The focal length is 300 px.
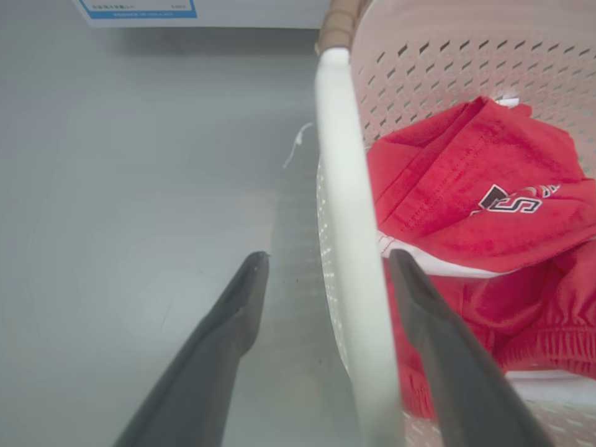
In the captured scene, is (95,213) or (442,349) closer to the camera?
(442,349)

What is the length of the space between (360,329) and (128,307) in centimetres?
20.1

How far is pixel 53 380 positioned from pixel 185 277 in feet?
0.346

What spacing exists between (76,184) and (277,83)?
0.165 meters

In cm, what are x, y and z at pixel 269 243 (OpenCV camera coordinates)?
(-2.0, 1.5, 22.9)

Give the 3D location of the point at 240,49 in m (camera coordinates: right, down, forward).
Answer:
(-0.045, -0.139, 0.255)

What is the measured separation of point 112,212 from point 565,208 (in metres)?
0.294

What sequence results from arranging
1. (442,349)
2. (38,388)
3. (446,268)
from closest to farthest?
(442,349) < (446,268) < (38,388)

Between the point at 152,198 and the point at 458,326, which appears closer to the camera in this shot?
the point at 458,326

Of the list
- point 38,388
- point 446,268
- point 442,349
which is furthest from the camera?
point 38,388

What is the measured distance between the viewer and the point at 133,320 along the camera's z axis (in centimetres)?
21.5

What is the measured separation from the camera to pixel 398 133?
0.712 feet

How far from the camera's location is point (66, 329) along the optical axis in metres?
0.211

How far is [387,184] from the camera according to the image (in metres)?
0.207

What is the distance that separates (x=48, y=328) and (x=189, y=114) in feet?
0.576

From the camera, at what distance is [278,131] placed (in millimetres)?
245

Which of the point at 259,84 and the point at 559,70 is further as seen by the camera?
the point at 259,84

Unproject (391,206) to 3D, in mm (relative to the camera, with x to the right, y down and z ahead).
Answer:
(63, -11, 199)

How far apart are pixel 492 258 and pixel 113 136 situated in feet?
0.879

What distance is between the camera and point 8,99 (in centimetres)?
23.5

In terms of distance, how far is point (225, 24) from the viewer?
0.224 metres

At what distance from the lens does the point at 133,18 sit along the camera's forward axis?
0.704 feet

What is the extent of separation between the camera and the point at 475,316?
0.545 feet
